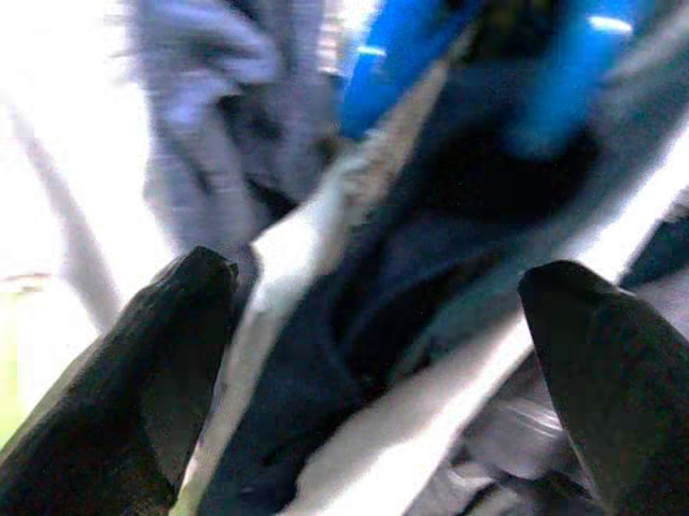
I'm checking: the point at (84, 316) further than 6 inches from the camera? yes
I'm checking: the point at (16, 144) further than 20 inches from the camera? no
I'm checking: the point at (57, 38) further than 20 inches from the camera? no
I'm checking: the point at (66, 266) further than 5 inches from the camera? yes
